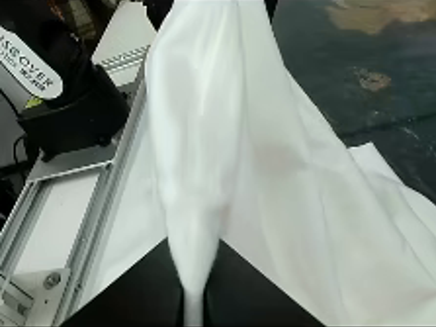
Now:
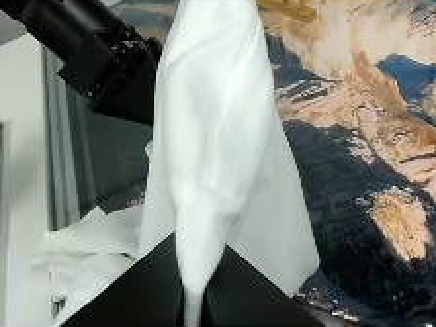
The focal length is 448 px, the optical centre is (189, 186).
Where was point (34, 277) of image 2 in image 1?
[144, 200]
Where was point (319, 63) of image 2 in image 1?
out of view
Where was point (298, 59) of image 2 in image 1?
out of view
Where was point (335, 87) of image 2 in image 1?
out of view
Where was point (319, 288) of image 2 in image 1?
out of view
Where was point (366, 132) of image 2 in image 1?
out of view
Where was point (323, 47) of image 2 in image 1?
out of view
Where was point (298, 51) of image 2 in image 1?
out of view
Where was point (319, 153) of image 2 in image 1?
out of view
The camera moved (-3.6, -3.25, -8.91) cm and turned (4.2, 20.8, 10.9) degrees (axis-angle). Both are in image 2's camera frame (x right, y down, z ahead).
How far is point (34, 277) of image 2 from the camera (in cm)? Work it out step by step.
In image 1: (144, 200)
Lens distortion: small
With the camera's turn undone = (144, 200) rotated by (-4.2, -20.8, -10.9) degrees = (-27, 263)
Parallax in x = -27 - 34 = -61 px
Pixels from centre = -27 - 189 = -216 px
Depth = (focal length × move right - pixels from centre × move ahead) / parallax = (448 × (-3.6) - (-216) × (-8.91)) / (-61) = (-1612.8 - 1924.56) / (-61) = -3537.36 / (-61) = 58.0 cm
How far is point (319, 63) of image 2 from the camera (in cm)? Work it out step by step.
In image 1: out of view, so can't triangulate
Estimated depth ≈ 87.0 cm
